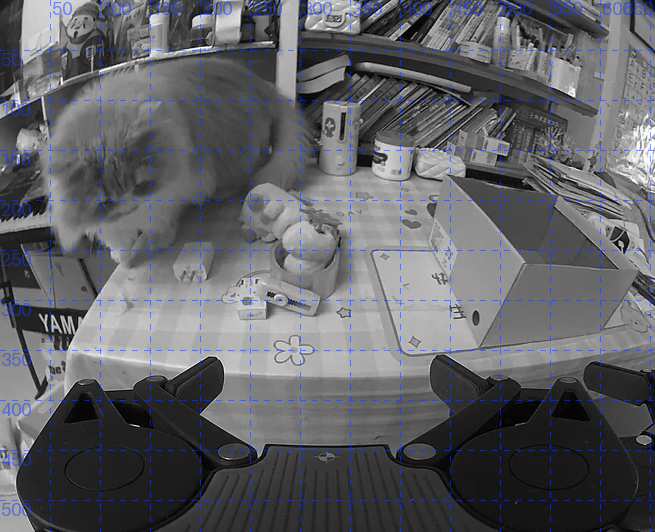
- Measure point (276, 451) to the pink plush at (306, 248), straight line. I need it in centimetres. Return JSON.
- {"estimate_cm": 30.9}
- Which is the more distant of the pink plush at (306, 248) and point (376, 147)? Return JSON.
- {"estimate": "point (376, 147)"}
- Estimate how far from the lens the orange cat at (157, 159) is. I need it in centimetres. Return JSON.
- {"estimate_cm": 26.9}
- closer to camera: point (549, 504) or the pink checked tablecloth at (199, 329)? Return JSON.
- {"estimate": "point (549, 504)"}
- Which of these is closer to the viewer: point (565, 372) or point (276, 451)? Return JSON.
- {"estimate": "point (276, 451)"}
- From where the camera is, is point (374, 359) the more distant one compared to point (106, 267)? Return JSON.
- {"estimate": false}
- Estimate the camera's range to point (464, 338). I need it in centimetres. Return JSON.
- {"estimate_cm": 33.7}
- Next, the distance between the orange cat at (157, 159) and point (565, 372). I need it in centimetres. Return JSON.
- {"estimate_cm": 55.2}
